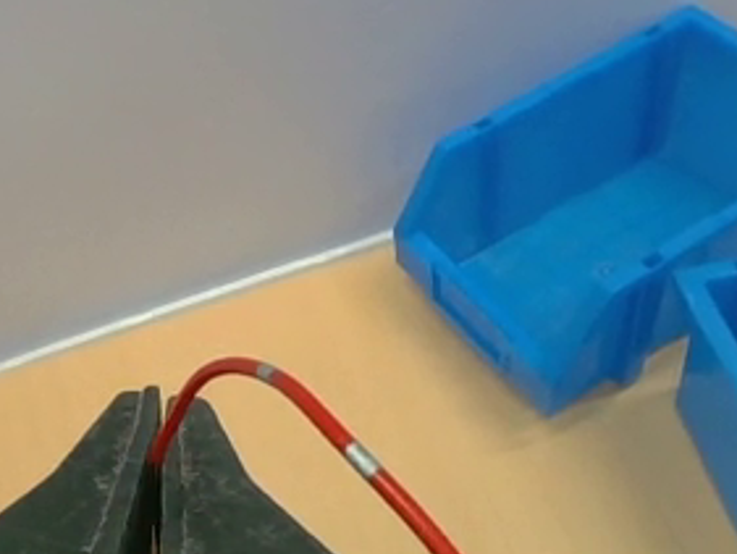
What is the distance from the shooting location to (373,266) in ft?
2.36

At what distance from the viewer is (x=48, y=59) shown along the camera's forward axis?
0.54 meters

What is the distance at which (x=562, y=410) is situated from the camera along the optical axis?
25.11 inches

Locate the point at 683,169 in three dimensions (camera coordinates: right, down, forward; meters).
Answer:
(0.212, -0.073, 0.746)

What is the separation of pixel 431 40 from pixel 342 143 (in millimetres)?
84

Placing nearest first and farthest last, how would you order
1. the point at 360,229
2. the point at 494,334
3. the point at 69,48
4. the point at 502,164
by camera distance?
the point at 69,48, the point at 494,334, the point at 502,164, the point at 360,229

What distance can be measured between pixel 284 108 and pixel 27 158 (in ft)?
0.51

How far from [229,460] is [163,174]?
0.53m

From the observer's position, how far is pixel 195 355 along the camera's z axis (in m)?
0.68

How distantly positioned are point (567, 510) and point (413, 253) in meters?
0.18

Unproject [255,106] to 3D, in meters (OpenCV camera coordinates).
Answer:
(-0.068, -0.102, 0.614)

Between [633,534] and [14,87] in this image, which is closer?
[14,87]

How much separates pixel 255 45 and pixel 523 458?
0.28 metres

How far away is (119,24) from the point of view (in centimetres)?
53.9

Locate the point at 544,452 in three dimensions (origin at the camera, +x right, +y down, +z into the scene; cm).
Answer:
(10.0, 10.3, 62.0)

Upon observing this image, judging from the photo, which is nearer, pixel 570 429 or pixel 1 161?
pixel 1 161

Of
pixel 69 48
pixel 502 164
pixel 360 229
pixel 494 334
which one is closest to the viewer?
pixel 69 48

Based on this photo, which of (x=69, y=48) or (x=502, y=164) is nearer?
(x=69, y=48)

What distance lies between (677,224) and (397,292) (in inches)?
7.50

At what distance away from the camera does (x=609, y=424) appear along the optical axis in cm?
63.0

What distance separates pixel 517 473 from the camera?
2.008 ft

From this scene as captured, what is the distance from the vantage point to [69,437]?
2.110 feet

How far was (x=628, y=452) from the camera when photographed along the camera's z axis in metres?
0.62
